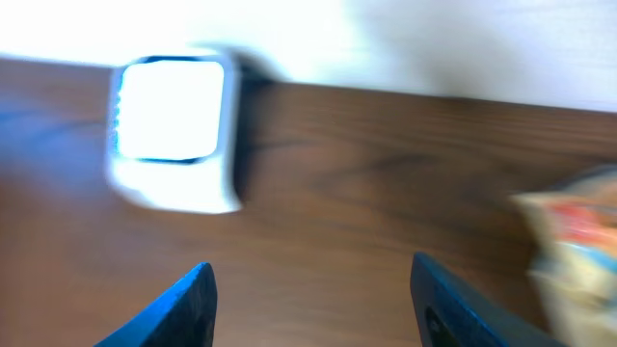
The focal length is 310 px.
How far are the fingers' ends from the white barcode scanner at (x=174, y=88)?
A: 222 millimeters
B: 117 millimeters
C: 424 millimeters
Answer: A: 222 millimeters
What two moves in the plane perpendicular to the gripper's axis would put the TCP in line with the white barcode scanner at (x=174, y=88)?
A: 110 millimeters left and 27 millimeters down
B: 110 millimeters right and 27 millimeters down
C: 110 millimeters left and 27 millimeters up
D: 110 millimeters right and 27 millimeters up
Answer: C: 110 millimeters left and 27 millimeters up
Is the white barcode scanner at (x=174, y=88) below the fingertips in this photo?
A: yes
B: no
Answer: B: no
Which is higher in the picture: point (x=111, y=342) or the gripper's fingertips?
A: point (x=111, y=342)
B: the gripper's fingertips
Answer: B: the gripper's fingertips
